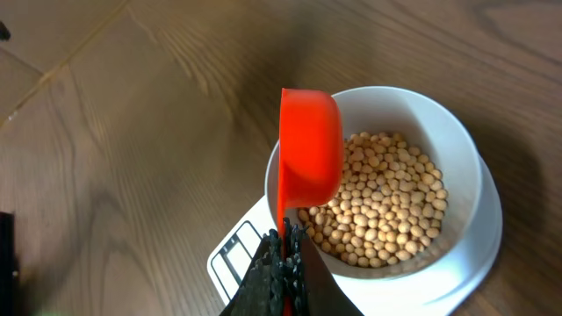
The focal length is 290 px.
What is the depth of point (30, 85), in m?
0.704
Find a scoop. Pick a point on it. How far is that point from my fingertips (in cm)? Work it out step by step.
Where the fingertips would meet: pixel (277, 261), depth ≈ 9.5 cm
Scoop: pixel (311, 139), depth ≈ 12.7 cm
Forward = object depth - fingertip depth = 12.7 - 9.5 = 3.2 cm
Right of the fingertips ≈ 1.5 cm
Down from the fingertips ≈ -4.3 cm
Distance = √(forward² + right² + down²) = √(3.2² + 1.5² + (-4.3)²) = 5.6 cm
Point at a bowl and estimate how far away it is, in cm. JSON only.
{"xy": [379, 109], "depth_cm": 19.3}
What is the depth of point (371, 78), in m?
0.294
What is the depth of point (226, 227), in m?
0.290
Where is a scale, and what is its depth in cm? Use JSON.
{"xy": [428, 292], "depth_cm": 16.6}
